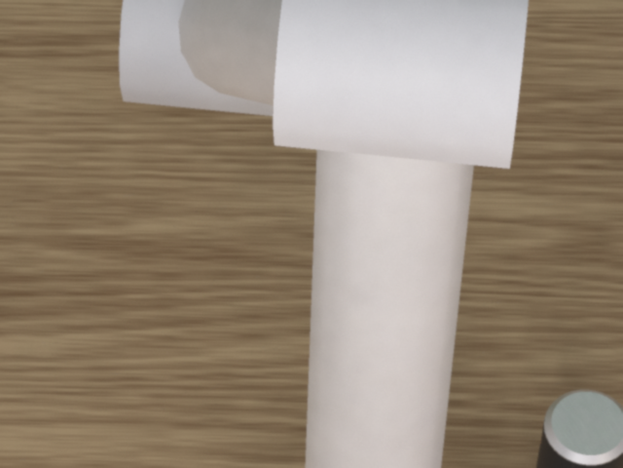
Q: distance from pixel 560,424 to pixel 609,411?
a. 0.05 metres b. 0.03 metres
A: b. 0.03 metres
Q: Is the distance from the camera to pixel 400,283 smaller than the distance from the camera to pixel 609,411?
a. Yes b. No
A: a. Yes
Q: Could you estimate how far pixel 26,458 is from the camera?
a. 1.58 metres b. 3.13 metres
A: a. 1.58 metres
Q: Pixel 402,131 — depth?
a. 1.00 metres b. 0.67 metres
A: a. 1.00 metres
